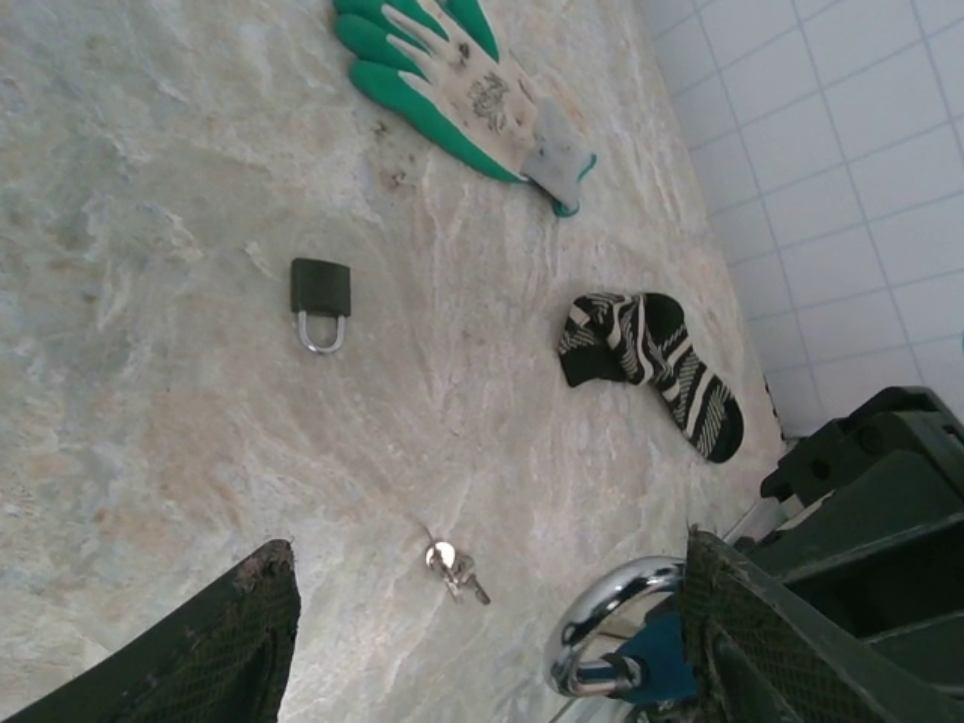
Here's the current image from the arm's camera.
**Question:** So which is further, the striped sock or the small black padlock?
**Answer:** striped sock

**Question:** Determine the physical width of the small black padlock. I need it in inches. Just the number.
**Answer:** 1.2

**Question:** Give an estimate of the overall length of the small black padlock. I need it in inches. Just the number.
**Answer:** 1.9

